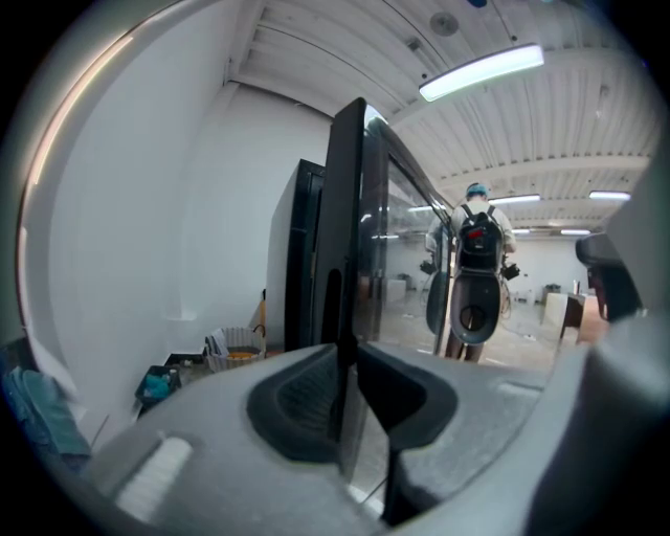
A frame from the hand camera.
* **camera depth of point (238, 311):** 125 centimetres.
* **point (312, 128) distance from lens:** 148 centimetres.
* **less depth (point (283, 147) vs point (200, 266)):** Point (200, 266).
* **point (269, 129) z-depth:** 124 centimetres.
